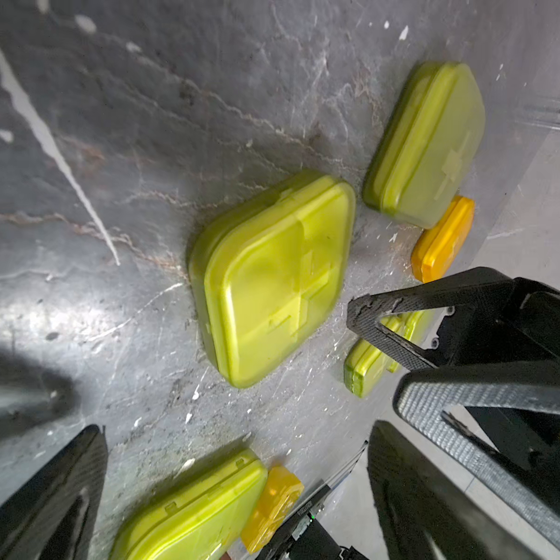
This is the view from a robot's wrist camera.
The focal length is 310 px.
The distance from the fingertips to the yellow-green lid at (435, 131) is 15.0 centimeters.
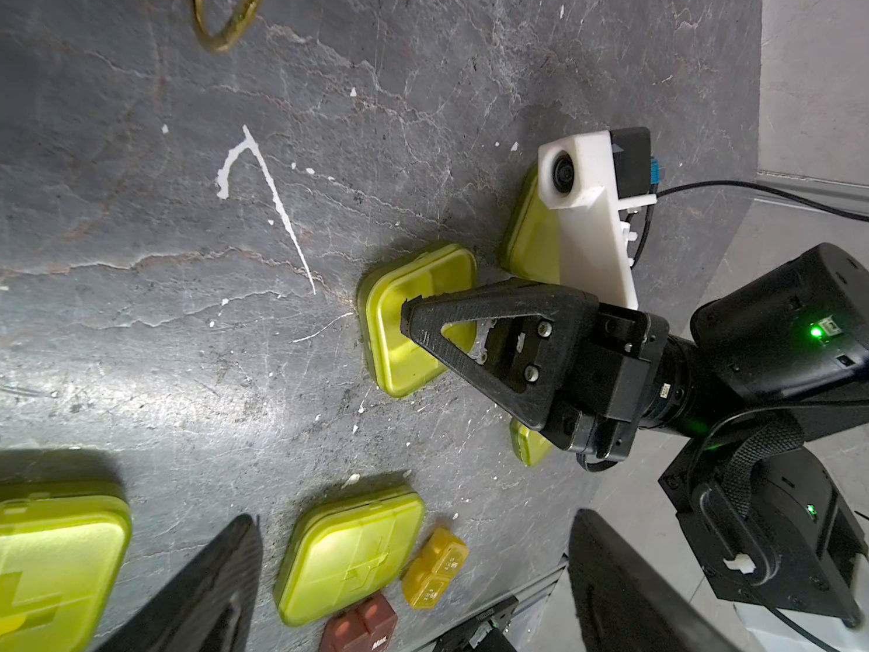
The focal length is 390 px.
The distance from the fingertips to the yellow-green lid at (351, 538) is 16.1 centimeters.
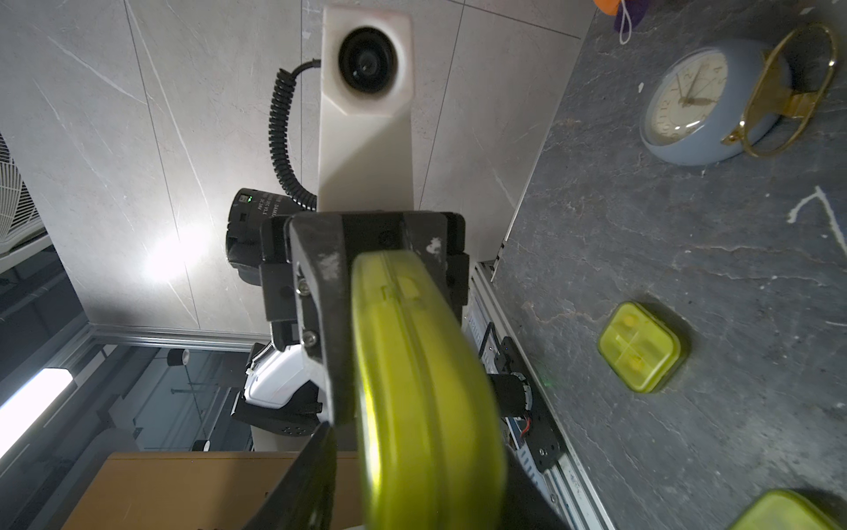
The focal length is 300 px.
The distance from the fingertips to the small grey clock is 31.7 centimeters.
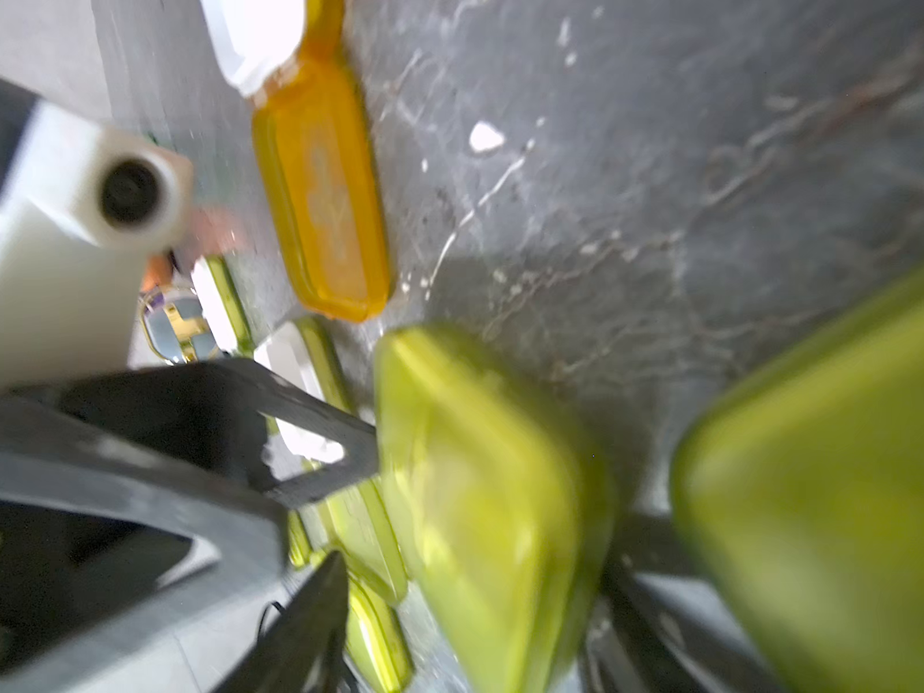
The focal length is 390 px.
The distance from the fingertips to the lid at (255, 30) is 15.2 centimeters.
